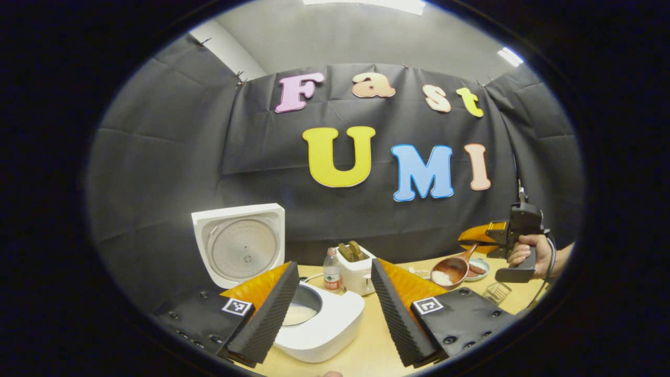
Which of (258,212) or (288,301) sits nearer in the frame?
(288,301)

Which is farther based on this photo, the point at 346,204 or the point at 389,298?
the point at 346,204

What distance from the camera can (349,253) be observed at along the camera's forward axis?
61.3 centimetres

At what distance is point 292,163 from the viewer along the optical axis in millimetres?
792

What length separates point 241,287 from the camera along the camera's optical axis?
0.285 feet

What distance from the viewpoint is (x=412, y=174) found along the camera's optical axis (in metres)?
0.772

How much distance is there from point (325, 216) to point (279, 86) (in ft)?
3.052

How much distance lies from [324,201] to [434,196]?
0.571 metres

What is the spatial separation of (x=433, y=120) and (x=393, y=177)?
467 mm

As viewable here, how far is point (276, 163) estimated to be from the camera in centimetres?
79.4

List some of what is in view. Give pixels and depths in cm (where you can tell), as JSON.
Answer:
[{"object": "water bottle", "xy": [331, 269]}, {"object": "wire chopstick holder", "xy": [494, 293]}, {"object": "white rice cooker", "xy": [327, 330]}, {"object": "white toaster", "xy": [356, 266], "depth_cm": 53.7}, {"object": "wooden spoon", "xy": [449, 270]}]

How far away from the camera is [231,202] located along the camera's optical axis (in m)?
0.801

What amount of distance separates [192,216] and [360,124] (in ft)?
2.663

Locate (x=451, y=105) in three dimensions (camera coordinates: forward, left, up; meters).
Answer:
(0.720, -0.743, 0.616)

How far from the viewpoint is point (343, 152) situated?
0.791 m

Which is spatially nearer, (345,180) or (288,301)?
(288,301)

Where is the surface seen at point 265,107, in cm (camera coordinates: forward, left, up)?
(80.5, 40.2, 55.8)

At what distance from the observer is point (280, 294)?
9.1 centimetres
